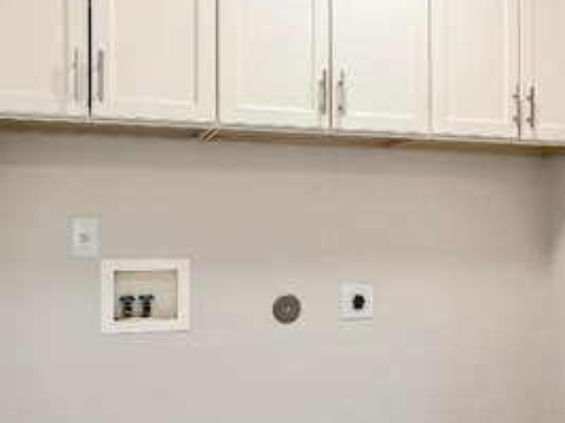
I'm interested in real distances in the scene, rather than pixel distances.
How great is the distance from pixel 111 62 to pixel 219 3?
0.38 meters

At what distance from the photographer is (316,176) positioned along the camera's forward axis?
2.54 m

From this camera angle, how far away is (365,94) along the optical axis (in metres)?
2.22

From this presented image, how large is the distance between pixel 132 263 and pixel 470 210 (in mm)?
1338

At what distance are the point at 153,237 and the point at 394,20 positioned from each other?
44.2 inches

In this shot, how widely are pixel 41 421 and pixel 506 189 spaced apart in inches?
76.0

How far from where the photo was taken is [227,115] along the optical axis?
2.09 metres

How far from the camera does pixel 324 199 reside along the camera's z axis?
2556 mm

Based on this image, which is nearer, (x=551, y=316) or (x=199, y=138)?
(x=199, y=138)

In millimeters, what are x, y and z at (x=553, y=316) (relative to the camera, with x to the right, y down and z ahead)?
(1148, 437, 2799)

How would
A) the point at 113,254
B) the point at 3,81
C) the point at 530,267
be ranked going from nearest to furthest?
the point at 3,81, the point at 113,254, the point at 530,267

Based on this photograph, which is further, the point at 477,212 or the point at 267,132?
the point at 477,212

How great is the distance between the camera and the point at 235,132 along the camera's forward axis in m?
2.21

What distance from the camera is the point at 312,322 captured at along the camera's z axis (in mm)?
2563

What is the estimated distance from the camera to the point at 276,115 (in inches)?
84.0

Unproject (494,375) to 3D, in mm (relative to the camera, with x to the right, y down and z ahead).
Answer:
(876, 667, 2765)

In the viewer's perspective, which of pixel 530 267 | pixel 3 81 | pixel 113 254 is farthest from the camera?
pixel 530 267

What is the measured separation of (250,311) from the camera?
2.49 m

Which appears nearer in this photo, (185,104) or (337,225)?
(185,104)

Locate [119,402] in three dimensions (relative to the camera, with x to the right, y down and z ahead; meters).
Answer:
(-0.54, 0.63, 2.38)

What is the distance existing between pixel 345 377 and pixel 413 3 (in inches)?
55.5

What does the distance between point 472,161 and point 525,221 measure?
0.35 meters

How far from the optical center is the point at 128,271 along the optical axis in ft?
7.83
